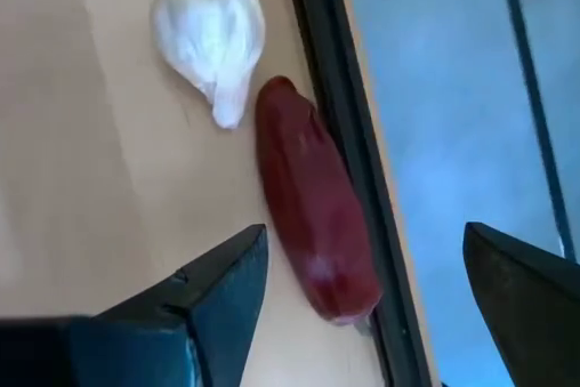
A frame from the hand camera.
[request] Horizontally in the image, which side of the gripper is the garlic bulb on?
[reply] left
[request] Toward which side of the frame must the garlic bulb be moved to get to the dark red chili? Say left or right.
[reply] right
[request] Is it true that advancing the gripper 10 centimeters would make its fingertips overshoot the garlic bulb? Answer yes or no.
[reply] yes
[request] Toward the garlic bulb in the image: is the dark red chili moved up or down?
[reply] up
